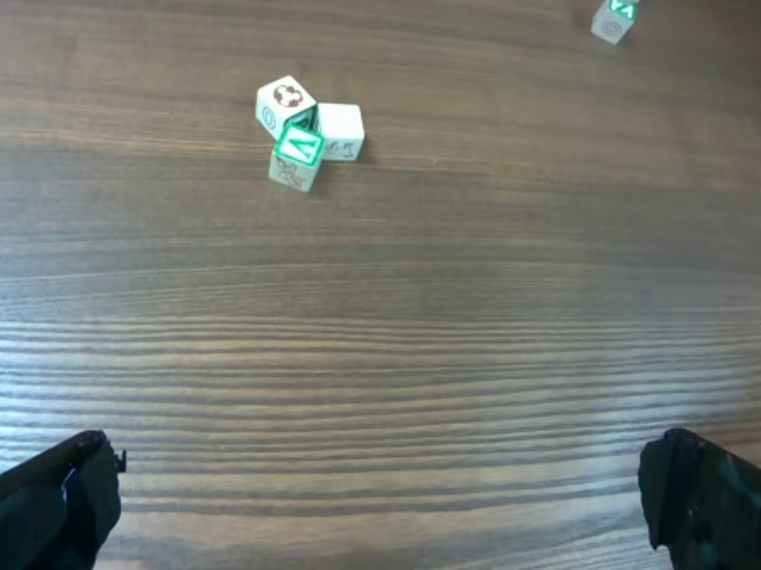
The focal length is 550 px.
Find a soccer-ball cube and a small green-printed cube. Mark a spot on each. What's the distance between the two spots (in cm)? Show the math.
Soccer-ball cube: at (286, 102), depth: about 38.4 cm
Small green-printed cube: at (302, 143), depth: about 37.2 cm
Difference in the image plane: about 3.4 cm
Depth difference = 38.4 - 37.2 = 1.2 cm
Straight-line distance = sqrt(difference in the image plane^2 + depth difference^2) = sqrt(3.4^2 + 1.2^2) = 3.6 cm
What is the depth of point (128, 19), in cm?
41.9
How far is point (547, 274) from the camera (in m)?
0.42
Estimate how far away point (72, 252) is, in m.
0.33
